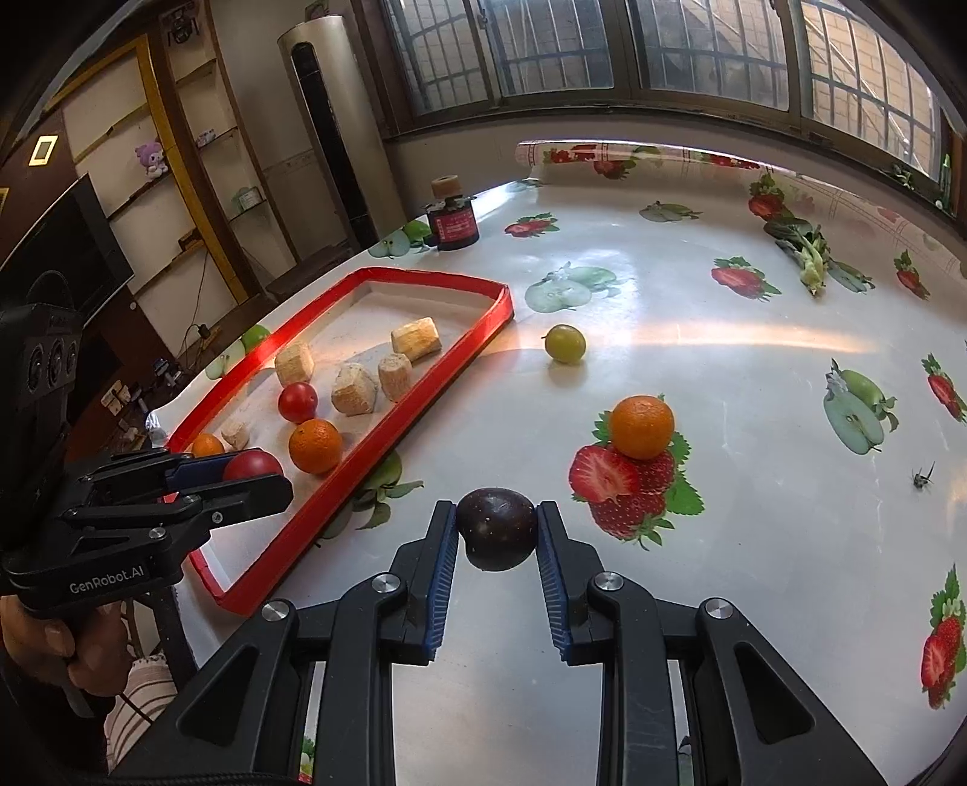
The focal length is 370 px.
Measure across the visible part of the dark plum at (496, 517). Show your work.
Physical span ≈ 2.7 cm
Opposite edges: (496, 488), (496, 571)
Span in pixels = 571 - 488 = 83 px
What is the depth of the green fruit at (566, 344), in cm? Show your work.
Physical span ≈ 2.8 cm
Opposite edges: (547, 335), (584, 353)
Span in pixels = sqrt((584 - 547)^2 + (353 - 335)^2) = 41 px
Distance from the camera = focal length * physical span / span in pixels = 370 * 2.8 / 41 = 25.3 cm
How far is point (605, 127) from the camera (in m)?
1.015
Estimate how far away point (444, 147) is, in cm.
151.3
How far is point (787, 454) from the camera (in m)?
0.169
